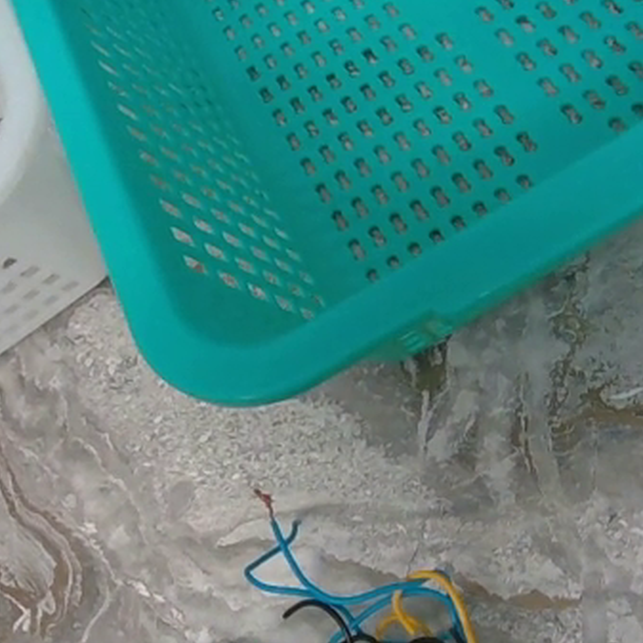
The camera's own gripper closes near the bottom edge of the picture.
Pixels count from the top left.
<question>In your own frame, how far and which ways do you need to move to touch the teal basket at (352, 103)?
[A] right: 0.8 in, then down: 1.1 in, then forward: 9.7 in [B] left: 0.8 in, then down: 1.1 in, then forward: 9.7 in [C] left: 0.8 in, then up: 1.1 in, then forward: 9.7 in [D] right: 0.8 in, then up: 1.1 in, then forward: 9.7 in</question>
<answer>D</answer>
